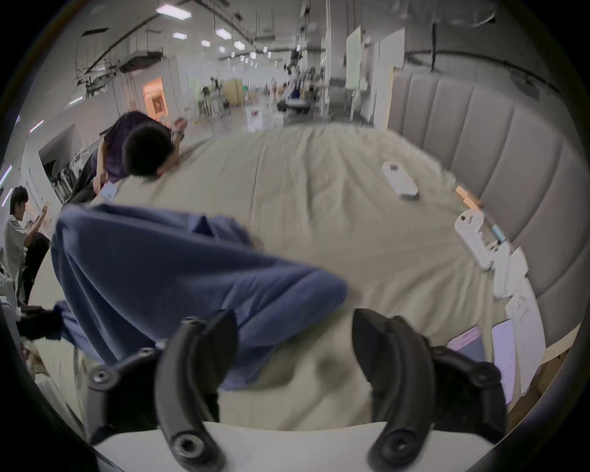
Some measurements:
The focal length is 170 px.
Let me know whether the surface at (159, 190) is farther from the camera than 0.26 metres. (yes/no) Yes
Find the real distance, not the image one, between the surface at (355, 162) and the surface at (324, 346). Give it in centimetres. 41.5 centimetres
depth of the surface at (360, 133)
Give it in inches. 23.7 inches
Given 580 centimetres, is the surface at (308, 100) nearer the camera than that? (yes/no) Yes
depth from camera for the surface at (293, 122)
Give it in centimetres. 260.4 centimetres
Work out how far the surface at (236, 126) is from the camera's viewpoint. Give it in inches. 109.0 inches
